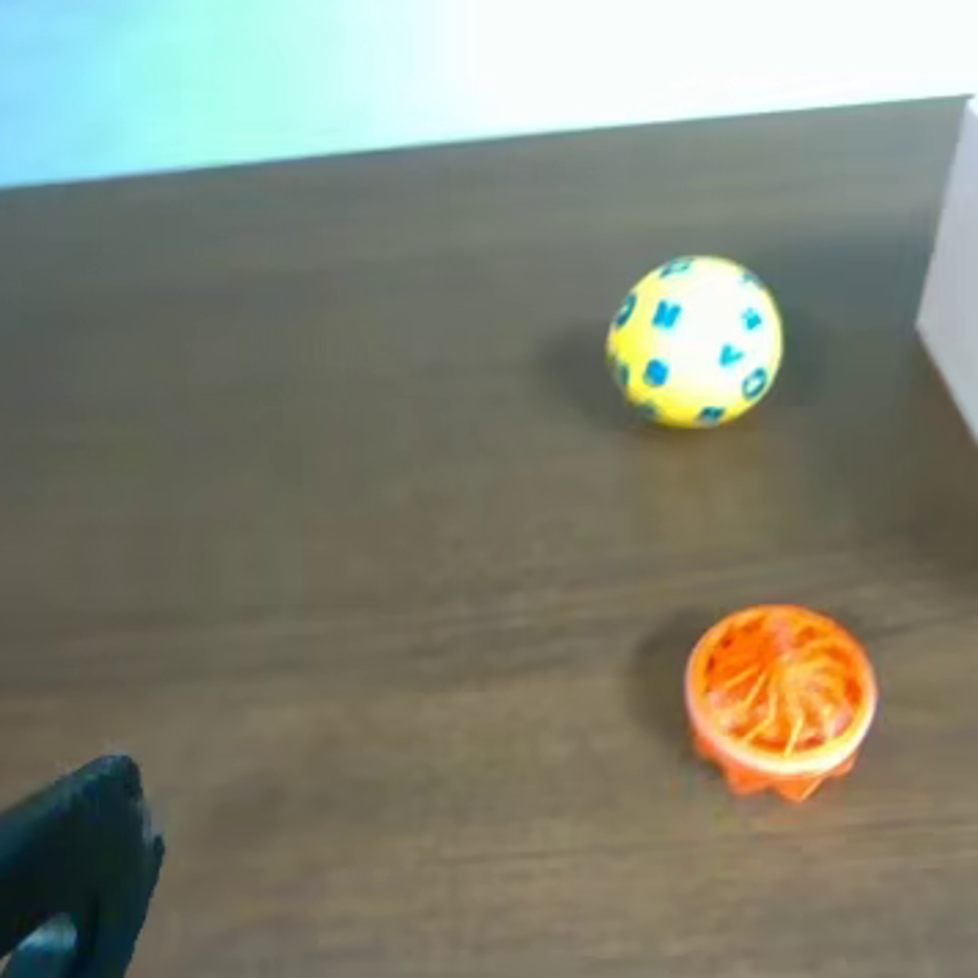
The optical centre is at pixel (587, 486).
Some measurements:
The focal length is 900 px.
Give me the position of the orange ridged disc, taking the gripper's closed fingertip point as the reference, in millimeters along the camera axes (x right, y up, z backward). (55, -19, -152)
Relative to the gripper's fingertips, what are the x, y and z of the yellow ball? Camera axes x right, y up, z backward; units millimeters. (41, 87, -226)
